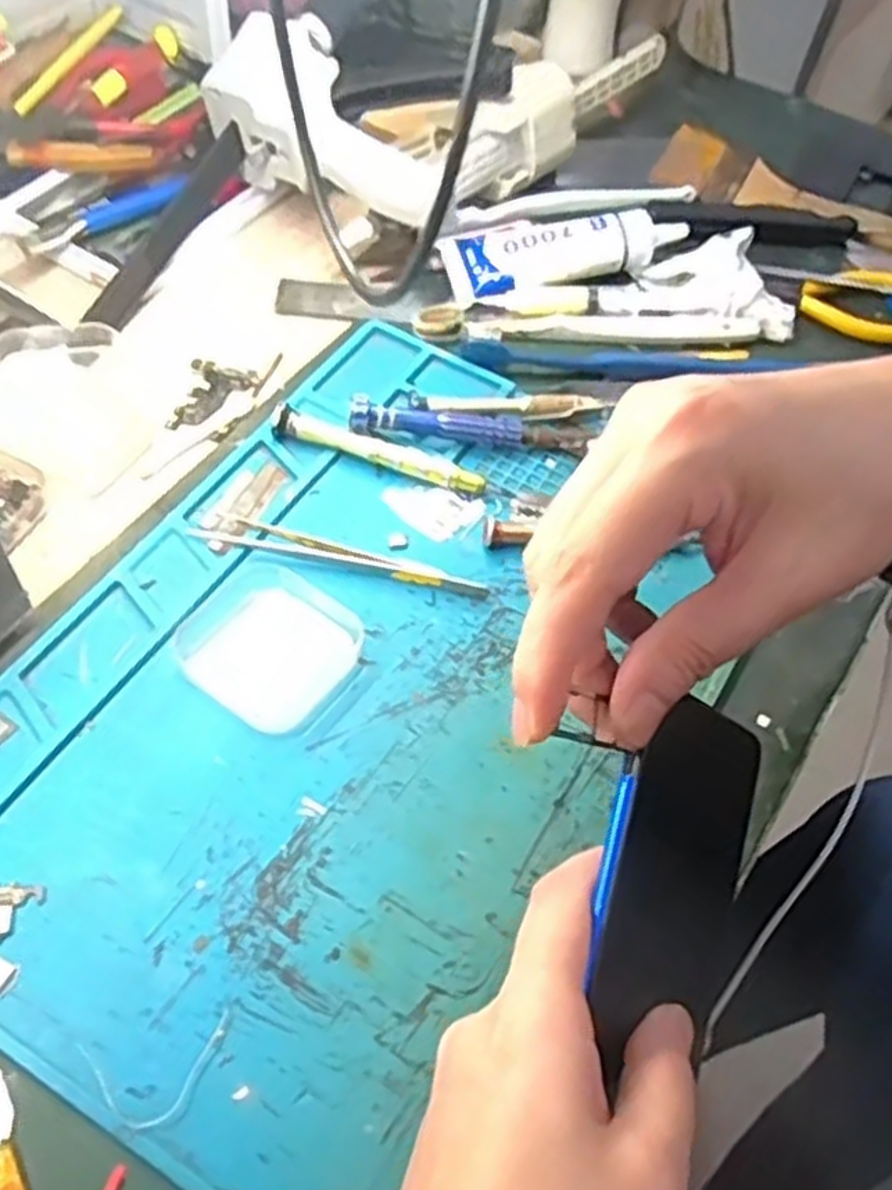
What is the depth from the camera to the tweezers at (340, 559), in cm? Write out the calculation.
Opposite edges: (193, 530), (484, 584)
Real size parallel to the image plane ≈ 13.0 cm
Size in pixels = √((484 − 193)² + (584 − 530)²) = 296 px
Focal length ≈ 920 px
Depth = focal length × real size ÷ size in pixels = 920 × 13.0 ÷ 296 = 40.4 cm
